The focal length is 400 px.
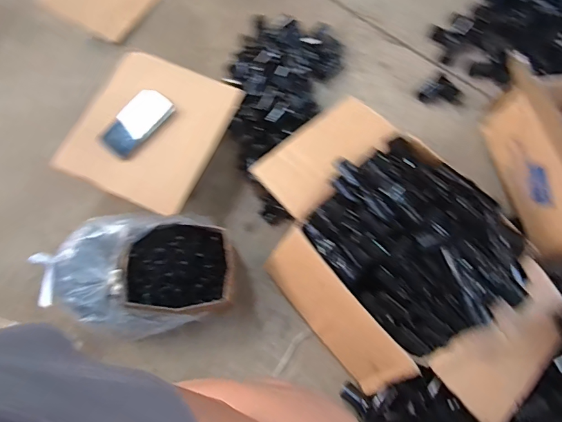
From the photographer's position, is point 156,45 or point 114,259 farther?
point 156,45

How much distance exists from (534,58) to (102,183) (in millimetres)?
1010

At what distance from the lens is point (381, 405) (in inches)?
27.51

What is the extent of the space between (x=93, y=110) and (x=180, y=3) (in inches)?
17.44

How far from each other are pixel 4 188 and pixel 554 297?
1.137m

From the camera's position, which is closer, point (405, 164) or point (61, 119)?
point (405, 164)

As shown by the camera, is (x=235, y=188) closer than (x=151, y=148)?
No

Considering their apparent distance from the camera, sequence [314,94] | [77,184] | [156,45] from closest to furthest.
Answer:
[77,184]
[314,94]
[156,45]

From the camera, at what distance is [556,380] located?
68.7 cm

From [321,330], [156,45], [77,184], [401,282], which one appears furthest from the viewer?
[156,45]

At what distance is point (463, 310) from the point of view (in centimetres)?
63.4

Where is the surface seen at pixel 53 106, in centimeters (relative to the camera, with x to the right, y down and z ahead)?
(-56.4, -25.9, 97.5)

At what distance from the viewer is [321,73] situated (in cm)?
94.3

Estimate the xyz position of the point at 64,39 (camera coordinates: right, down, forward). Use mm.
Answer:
(-532, -419, 967)

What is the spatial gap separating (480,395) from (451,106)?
62.4 cm

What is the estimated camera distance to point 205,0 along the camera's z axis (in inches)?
41.09

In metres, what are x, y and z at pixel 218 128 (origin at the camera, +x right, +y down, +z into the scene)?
(-0.123, -0.163, 0.785)

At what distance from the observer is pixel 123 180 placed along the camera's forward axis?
0.743m

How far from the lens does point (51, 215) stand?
83.2 cm

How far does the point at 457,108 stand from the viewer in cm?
95.2

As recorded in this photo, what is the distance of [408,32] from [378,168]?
1.677 ft

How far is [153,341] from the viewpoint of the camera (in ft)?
2.509

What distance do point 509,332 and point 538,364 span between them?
7.7 cm
